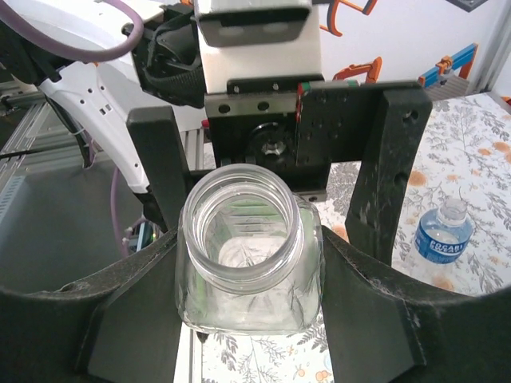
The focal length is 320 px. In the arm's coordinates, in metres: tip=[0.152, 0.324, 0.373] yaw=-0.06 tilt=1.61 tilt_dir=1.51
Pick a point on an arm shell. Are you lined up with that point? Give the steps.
Arm shell: pixel (96, 96)
Spot straight below the gripper: (253, 230)
Error right in the picture ≈ -0.225 m
Error up in the picture ≈ 0.285 m
Picture right, in the arm's axes = (cos(yaw), sin(yaw)) = (cos(-0.06), sin(-0.06)) = (0.998, -0.060)
Picture up, in the arm's axes = (-sin(yaw), cos(yaw)) = (0.060, 0.998)
Move = error right * picture right + error up * picture up = -0.225 * (0.998, -0.060) + 0.285 * (0.060, 0.998) = (-0.207, 0.298) m
Target = tip + move = (0.152, 0.324) + (-0.207, 0.298) = (-0.055, 0.622) m
Distance to move = sqrt((-0.207)^2 + 0.298^2) = 0.363 m
Lined up (within 0.02 m)? 0.363 >= 0.02, so no
